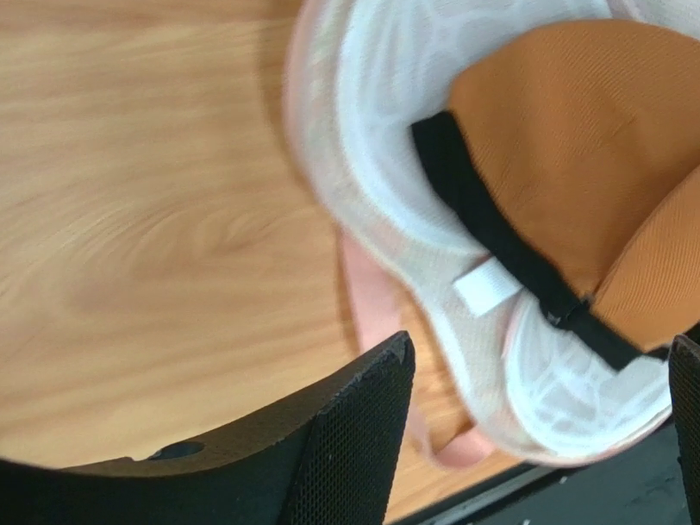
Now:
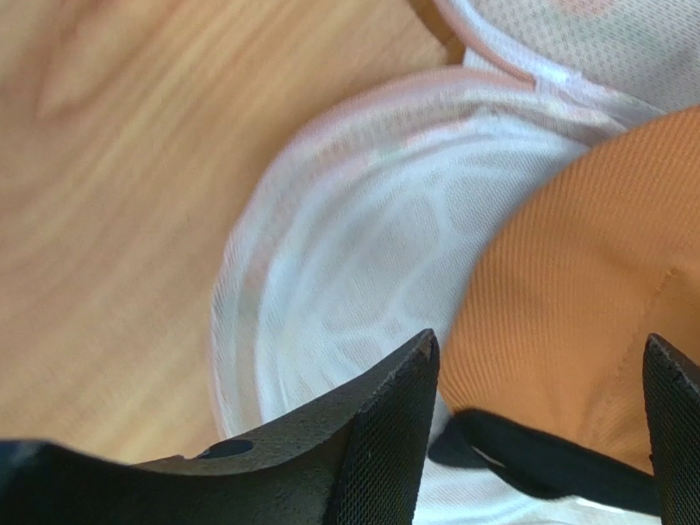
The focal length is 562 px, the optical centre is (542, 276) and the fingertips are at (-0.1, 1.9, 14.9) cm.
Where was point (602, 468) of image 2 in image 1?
[509, 234]
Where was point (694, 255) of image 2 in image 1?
[649, 118]
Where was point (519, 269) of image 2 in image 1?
[535, 63]
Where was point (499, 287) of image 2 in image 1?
[515, 66]
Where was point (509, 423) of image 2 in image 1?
[468, 154]
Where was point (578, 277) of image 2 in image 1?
[572, 88]
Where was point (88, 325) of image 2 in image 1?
out of view
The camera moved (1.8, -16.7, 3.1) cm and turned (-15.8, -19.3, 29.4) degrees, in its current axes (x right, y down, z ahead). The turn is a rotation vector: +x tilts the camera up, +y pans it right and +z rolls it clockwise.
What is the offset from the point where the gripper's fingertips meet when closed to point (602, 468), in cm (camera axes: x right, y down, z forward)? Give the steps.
Match in image 1: (509, 234)
Lens distortion: small
With the camera's turn undone = (509, 234) rotated by (15.8, 19.3, -29.4) degrees = (638, 46)
Parallax in y = 46 - 468 = -422 px
Pixels from centre = 46 - 276 = -230 px
Depth = (focal length · move down - pixels from centre · move ahead) / parallax = (562 · (-16.7) - (-230) · 3.1) / (-422) = (-9385.4 - (-713)) / (-422) = -8672.4 / (-422) = 20.6 cm
Right of the camera = (x - centre x) · depth / focal length = (602 - 542) · 20.6 / 562 = 2.2 cm
Down from the camera = (y - centre y) · depth / focal length = (468 - 276) · 20.6 / 562 = 7.0 cm
From the fingertips = (right, down, depth) - fingertips = (2.2, 7.0, 20.6) - (-0.1, 1.9, 14.9) = (2.3, 5.1, 5.7) cm
Would the fingertips close on that exact spot? no
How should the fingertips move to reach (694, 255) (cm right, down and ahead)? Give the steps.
Match in image 1: (649, 118)
Lens distortion: small
With the camera's turn undone = (649, 118) rotated by (15.8, 19.3, -29.4) degrees = (723, -192)
Parallax in y = -192 - 255 = -447 px
Pixels from centre = -192 - 276 = -468 px
Depth = (focal length · move down - pixels from centre · move ahead) / parallax = (562 · (-16.7) - (-468) · 3.1) / (-447) = (-9385.4 - (-1450.8)) / (-447) = -7934.6 / (-447) = 17.8 cm
Right of the camera = (x - centre x) · depth / focal length = (694 - 542) · 17.8 / 562 = 4.8 cm
Down from the camera = (y - centre y) · depth / focal length = (255 - 276) · 17.8 / 562 = -0.7 cm
From the fingertips = (right, down, depth) - fingertips = (4.8, -0.7, 17.8) - (-0.1, 1.9, 14.9) = (4.9, -2.6, 2.9) cm
Would the fingertips close on that exact spot? no
